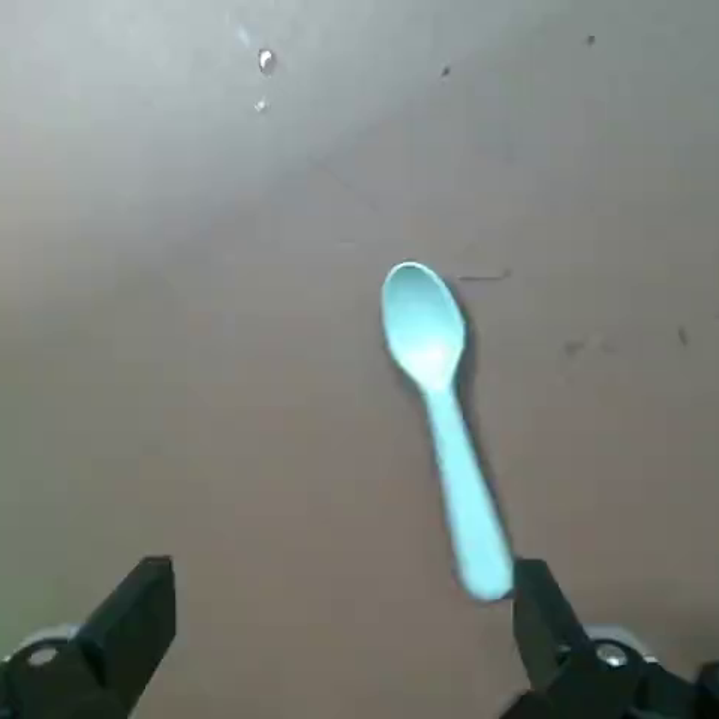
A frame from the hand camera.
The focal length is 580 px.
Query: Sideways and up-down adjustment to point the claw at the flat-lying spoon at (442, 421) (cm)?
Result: right: 3.7; up: 1.3
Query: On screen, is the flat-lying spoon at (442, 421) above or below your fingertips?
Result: above
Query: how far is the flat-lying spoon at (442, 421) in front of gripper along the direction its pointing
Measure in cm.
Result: 11.9
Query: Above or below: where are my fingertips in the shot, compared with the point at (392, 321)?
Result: below
